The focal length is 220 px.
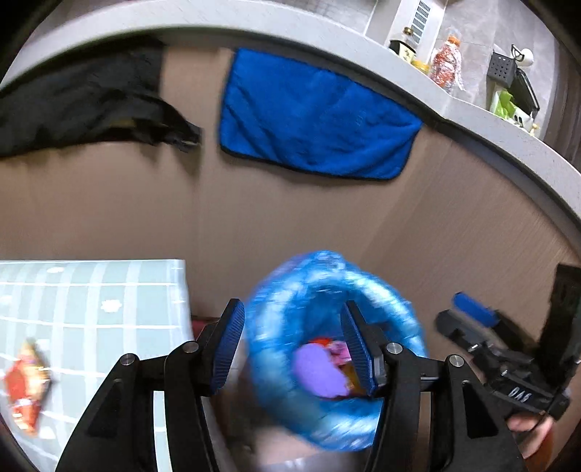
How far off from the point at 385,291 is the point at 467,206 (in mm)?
208

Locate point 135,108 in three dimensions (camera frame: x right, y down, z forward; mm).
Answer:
(-220, -193, 215)

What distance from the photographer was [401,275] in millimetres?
432

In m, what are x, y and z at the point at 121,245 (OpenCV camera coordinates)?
(-0.361, 0.001, 0.377)

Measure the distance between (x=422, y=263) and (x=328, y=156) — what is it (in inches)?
10.61

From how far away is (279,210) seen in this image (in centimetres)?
40.8

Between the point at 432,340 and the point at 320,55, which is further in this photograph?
the point at 432,340

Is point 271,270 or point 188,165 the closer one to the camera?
point 188,165

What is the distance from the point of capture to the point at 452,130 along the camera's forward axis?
29.4cm

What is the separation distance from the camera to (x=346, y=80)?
0.26 m

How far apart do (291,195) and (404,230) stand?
24.9 centimetres

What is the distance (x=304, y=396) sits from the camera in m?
0.17

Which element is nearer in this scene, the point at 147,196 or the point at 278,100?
the point at 278,100

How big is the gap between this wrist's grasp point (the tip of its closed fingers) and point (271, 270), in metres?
0.39

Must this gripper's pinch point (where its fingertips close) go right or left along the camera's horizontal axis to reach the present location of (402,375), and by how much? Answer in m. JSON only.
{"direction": "right", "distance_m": 0.038}

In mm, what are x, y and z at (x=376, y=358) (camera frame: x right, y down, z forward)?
(32, 42, 70)

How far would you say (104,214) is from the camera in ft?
1.05

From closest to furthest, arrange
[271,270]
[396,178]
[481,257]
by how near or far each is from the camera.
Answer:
[481,257]
[396,178]
[271,270]

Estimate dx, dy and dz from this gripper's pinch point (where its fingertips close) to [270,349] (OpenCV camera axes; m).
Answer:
(-0.019, 0.066, 0.067)

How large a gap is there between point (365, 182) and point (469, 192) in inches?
7.97

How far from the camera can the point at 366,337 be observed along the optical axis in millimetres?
83

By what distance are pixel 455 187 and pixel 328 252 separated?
26.2 centimetres

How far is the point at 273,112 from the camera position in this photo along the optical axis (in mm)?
270

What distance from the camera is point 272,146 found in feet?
1.01

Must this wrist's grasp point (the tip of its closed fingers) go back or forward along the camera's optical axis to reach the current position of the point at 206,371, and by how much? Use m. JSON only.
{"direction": "back", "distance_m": 0.066}

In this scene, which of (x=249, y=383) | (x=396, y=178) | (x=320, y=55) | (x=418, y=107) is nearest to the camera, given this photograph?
(x=249, y=383)

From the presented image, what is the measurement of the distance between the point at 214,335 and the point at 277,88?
0.30 metres
